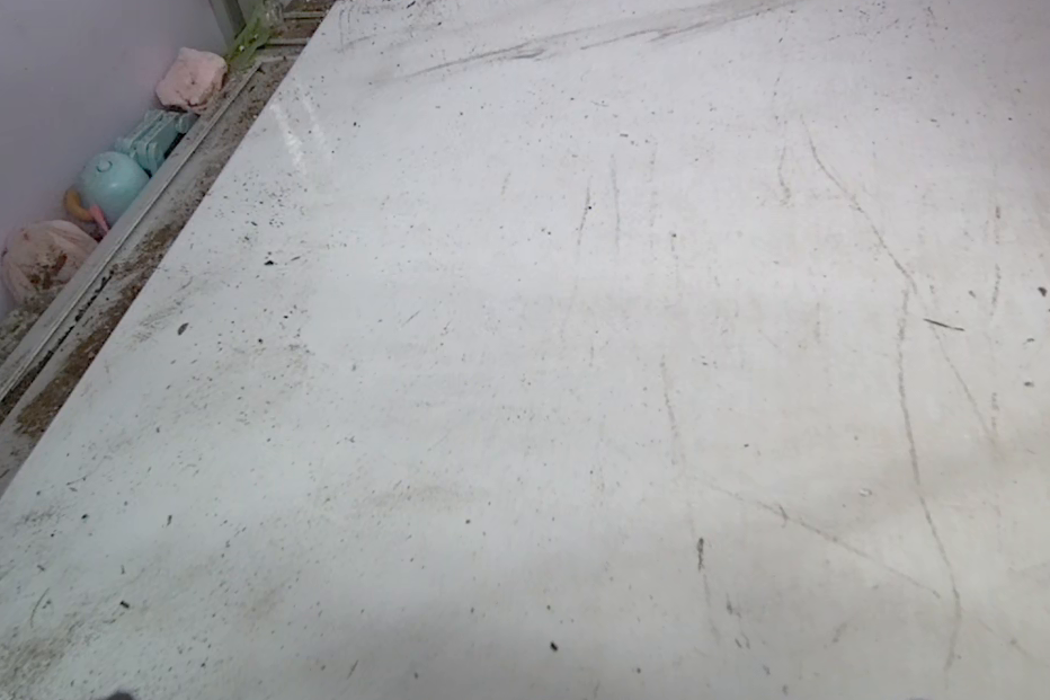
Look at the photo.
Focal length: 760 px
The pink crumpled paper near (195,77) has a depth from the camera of 42 cm.
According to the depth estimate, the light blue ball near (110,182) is 36 cm from the camera.
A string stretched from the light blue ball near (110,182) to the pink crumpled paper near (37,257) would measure 5 cm.
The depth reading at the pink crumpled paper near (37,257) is 34 cm.
